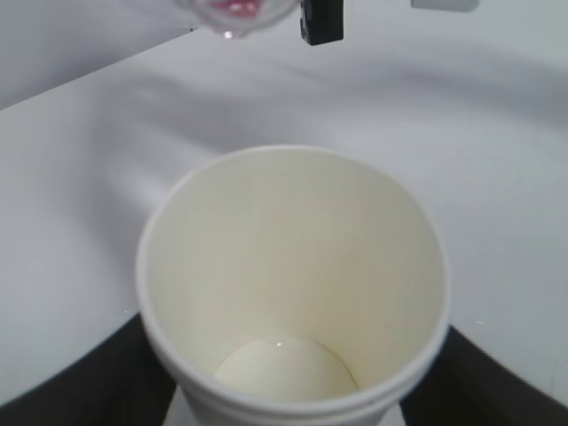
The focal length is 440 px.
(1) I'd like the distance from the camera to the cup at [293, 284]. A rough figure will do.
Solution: I'd say 0.14 meters.
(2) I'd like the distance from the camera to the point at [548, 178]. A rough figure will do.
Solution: I'd say 0.26 meters.
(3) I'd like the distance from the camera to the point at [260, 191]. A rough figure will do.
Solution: I'd say 0.11 meters.
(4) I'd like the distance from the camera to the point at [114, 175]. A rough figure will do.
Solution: I'd say 0.27 meters.
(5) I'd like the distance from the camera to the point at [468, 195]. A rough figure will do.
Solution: I'd say 0.25 meters.
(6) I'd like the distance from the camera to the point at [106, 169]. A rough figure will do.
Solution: I'd say 0.28 meters.
